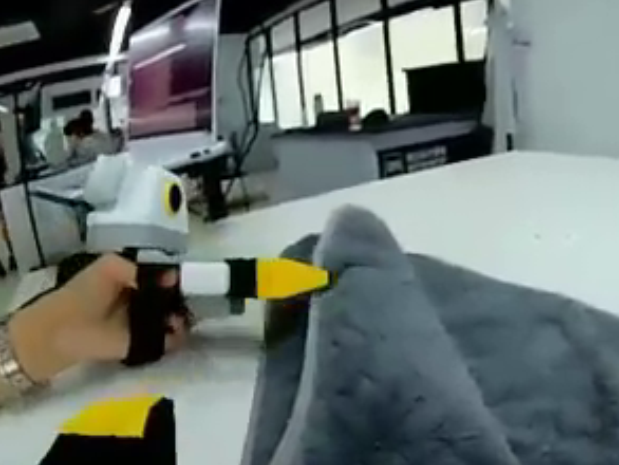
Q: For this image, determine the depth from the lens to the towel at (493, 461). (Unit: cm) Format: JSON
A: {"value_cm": 14.4}
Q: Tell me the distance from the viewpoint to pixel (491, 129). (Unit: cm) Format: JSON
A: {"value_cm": 260.1}
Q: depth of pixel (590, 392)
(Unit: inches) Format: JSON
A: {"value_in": 7.1}
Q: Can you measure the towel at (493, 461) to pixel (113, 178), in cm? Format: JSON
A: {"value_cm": 29.7}
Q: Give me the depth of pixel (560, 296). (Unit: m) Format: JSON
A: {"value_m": 0.296}
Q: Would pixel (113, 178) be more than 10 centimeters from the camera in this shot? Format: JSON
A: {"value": true}
